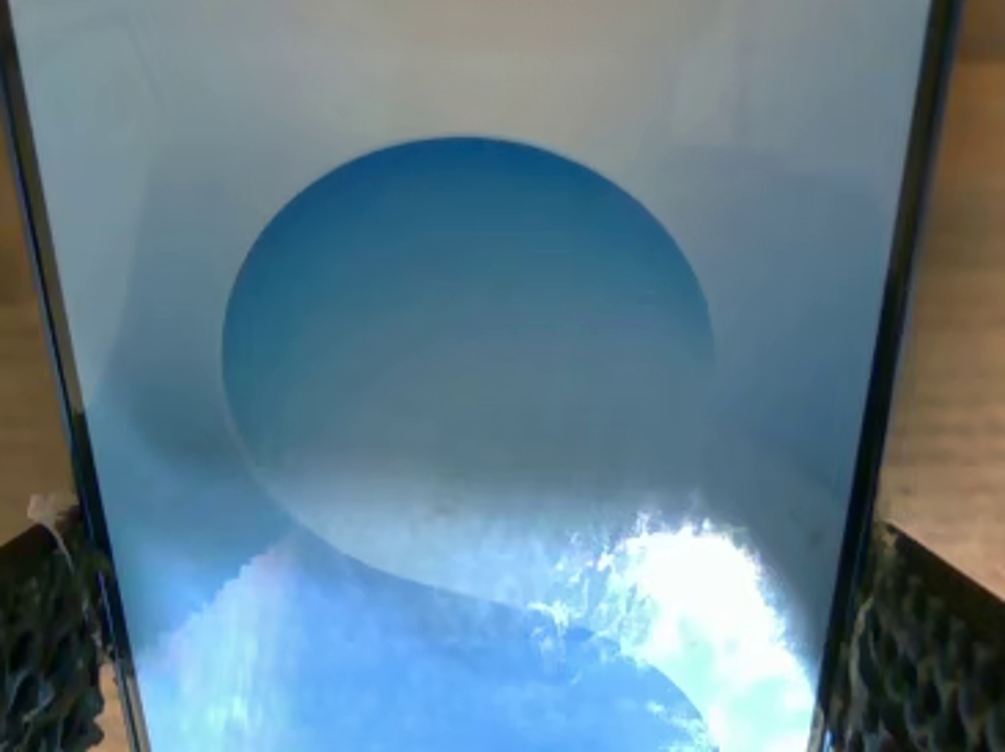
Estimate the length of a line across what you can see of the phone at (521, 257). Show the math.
Real size ~ 7.6 cm
Opposite edges: (37, 257), (913, 257)
Size in the image = 913 - 37 = 876 px
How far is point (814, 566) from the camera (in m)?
0.088
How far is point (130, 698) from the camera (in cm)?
9.5
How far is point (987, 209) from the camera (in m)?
0.083
